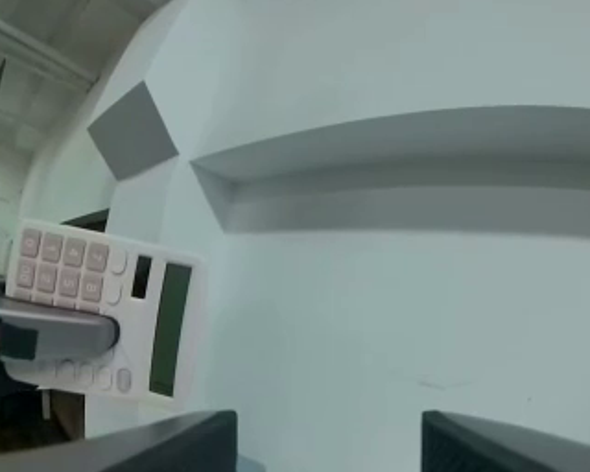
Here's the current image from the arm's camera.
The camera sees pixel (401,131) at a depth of 470 millimetres.
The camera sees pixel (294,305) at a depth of 616 millimetres.
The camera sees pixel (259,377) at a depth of 608 millimetres.
